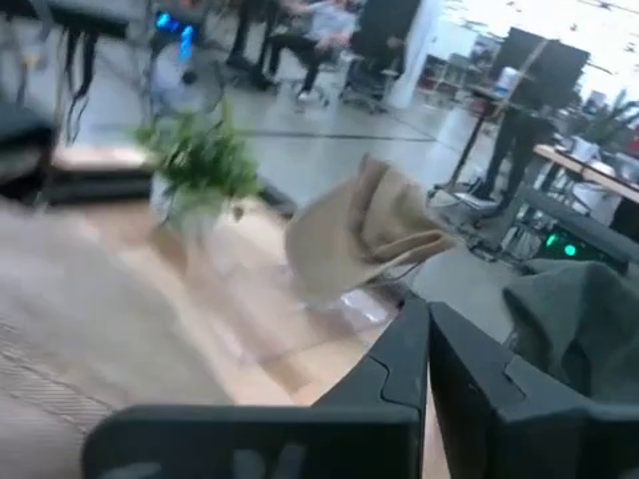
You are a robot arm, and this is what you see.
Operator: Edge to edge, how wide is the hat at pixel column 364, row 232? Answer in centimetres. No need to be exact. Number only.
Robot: 19
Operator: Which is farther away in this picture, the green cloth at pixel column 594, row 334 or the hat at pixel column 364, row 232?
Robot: hat
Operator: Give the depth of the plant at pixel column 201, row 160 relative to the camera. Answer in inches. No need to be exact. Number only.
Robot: 21
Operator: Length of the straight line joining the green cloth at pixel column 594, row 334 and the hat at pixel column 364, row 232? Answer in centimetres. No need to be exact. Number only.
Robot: 29
